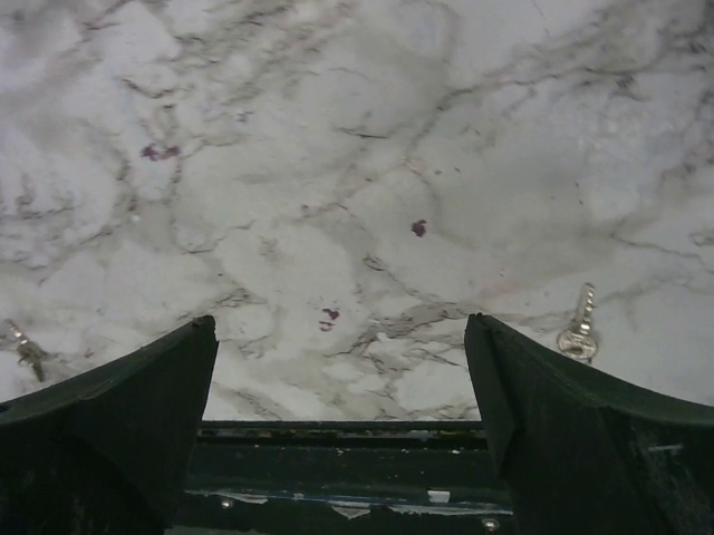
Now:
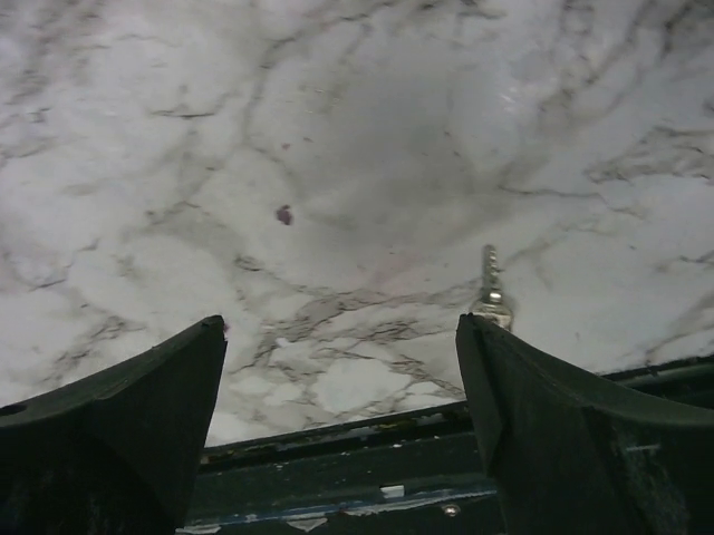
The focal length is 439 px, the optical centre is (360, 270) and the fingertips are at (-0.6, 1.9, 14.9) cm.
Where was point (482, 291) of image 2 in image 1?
[573, 322]
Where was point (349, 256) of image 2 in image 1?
[464, 272]
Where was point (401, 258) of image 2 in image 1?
[508, 281]
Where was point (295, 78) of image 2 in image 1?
[462, 121]
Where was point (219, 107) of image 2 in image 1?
[392, 133]
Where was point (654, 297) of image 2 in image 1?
out of view
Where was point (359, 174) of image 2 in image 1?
[492, 205]
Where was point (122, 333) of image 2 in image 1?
[243, 304]
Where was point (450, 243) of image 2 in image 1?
[554, 275]
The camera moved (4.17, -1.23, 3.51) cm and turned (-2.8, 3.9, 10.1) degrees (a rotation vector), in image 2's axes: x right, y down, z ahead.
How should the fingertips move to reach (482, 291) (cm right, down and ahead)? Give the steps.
Match in image 1: (573, 322)
Lens distortion: small
With the camera's turn undone = (573, 322) rotated by (2.8, -3.9, -10.1) degrees = (541, 265)
Shift in x = 541 − 482 = 59 px
Pixels from centre = 541 − 360 = 181 px
Depth = (focal length × move right − pixels from centre × move ahead) ÷ shift = (439 × 4.17 − 181 × 3.51) ÷ 59 = (1830.63 − 635.31) ÷ 59 = 1195.32 ÷ 59 = 20.3 cm
Right of the camera = (x − centre x) × depth ÷ focal length = (482 − 360) × 20.3 ÷ 439 = 5.6 cm
Down from the camera = (y − centre y) × depth ÷ focal length = (291 − 270) × 20.3 ÷ 439 = 1.0 cm
Offset = (right, down, depth) − fingertips = (5.6, 1.0, 20.3) − (-0.6, 1.9, 14.9) = (6.2, -0.9, 5.4) cm
Between the fingers? no
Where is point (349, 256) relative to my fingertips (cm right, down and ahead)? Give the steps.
Match in image 1: (464, 272)
Lens distortion: small
With the camera's turn undone = (464, 272) rotated by (2.8, -3.9, -10.1) degrees = (430, 235)
Shift in x = 430 − 349 = 81 px
Pixels from centre = 430 − 360 = 70 px
Depth = (focal length × move right − pixels from centre × move ahead) ÷ shift = (439 × 4.17 − 70 × 3.51) ÷ 81 = (1830.63 − 245.7) ÷ 81 = 1584.93 ÷ 81 = 19.6 cm
Right of the camera = (x − centre x) × depth ÷ focal length = (349 − 360) × 19.6 ÷ 439 = -0.5 cm
Down from the camera = (y − centre y) × depth ÷ focal length = (256 − 270) × 19.6 ÷ 439 = -0.6 cm
Offset = (right, down, depth) − fingertips = (-0.5, -0.6, 19.6) − (-0.6, 1.9, 14.9) = (0.1, -2.5, 4.7) cm
Between the fingers? no
